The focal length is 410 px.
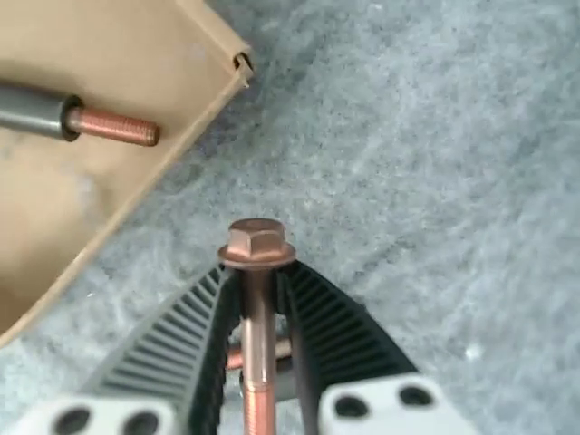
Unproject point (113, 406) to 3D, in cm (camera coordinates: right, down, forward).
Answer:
(-3.1, 3.2, 7.2)

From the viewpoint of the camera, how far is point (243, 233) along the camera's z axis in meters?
0.113

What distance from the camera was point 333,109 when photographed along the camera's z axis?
6.64 inches

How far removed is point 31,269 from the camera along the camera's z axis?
0.656ft

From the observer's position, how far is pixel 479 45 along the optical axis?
16.6cm

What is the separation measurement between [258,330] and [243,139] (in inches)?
3.32

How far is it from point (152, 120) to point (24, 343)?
128 mm

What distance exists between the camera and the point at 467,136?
0.545 feet

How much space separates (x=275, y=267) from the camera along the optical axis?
4.48 inches

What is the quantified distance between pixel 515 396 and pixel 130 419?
179 millimetres

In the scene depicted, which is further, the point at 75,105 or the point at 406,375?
the point at 75,105

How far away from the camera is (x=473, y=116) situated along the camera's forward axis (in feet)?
0.545

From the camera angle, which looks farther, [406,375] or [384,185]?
[384,185]

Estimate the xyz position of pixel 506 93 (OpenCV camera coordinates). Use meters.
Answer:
(0.087, -0.051, 0.165)

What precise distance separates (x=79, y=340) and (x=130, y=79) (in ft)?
0.407

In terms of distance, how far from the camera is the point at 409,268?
17.4 centimetres

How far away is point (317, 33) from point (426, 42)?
4.4 cm

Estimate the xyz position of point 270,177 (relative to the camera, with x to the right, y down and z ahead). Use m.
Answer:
(-0.008, -0.018, 0.170)

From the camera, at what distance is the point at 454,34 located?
0.166 metres

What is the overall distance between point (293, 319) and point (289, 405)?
11.0 cm

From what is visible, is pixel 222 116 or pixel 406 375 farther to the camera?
pixel 222 116
